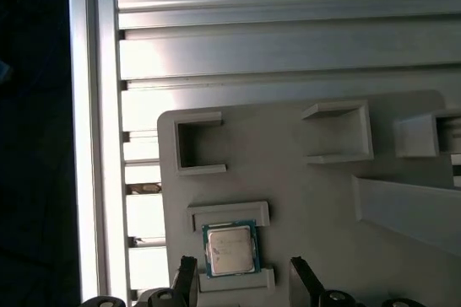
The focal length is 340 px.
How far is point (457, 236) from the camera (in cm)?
13.7
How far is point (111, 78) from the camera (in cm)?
25.5
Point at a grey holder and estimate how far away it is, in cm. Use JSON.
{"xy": [445, 131], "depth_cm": 23.0}
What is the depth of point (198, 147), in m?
0.25
